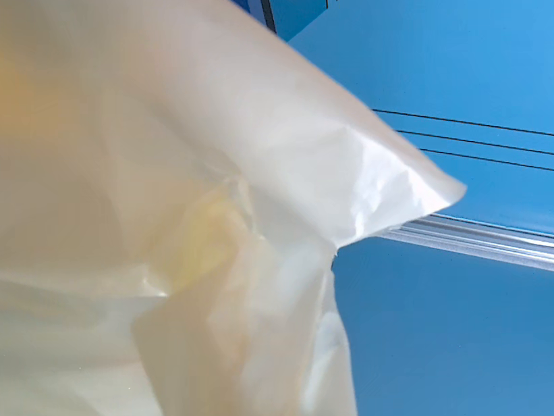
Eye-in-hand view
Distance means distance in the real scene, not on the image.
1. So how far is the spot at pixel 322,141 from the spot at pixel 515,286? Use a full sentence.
The spot at pixel 322,141 and the spot at pixel 515,286 are 32.1 inches apart.
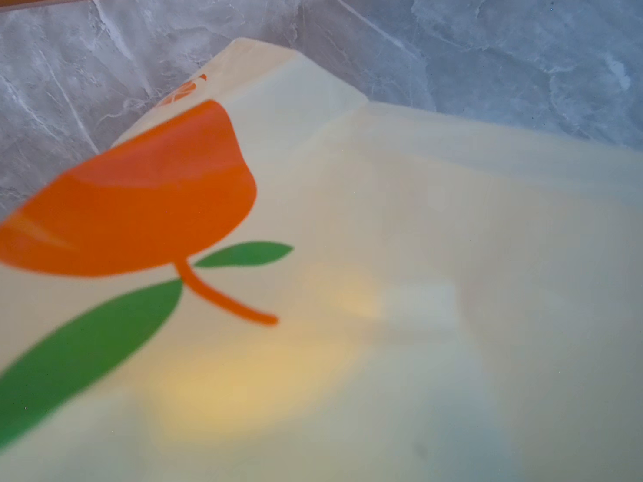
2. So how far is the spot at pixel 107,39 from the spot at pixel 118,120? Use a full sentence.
The spot at pixel 107,39 and the spot at pixel 118,120 are 3.1 inches apart.
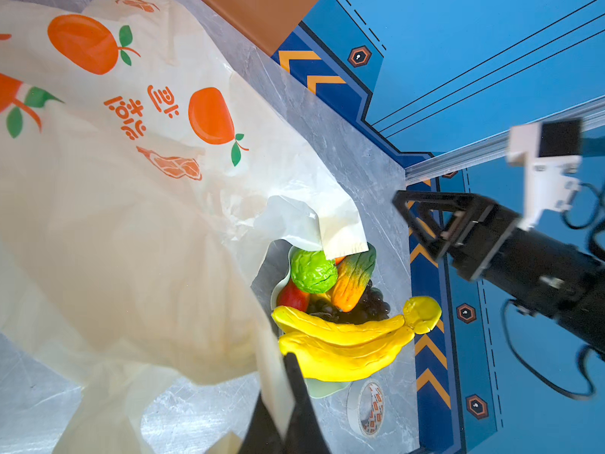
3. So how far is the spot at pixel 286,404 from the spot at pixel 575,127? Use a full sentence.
The spot at pixel 286,404 and the spot at pixel 575,127 are 11.6 inches apart.
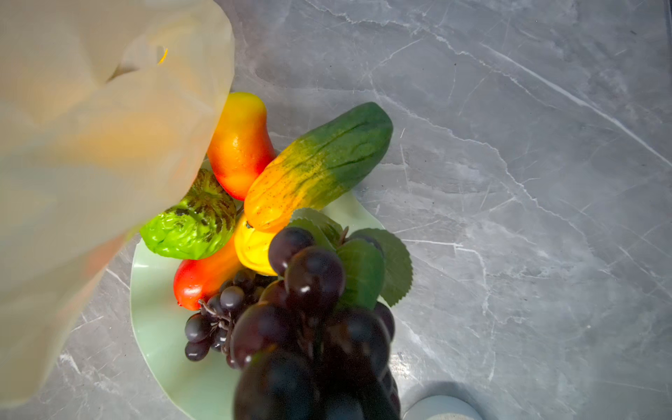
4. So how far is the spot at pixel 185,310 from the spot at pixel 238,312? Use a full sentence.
The spot at pixel 185,310 and the spot at pixel 238,312 are 3.2 inches apart.
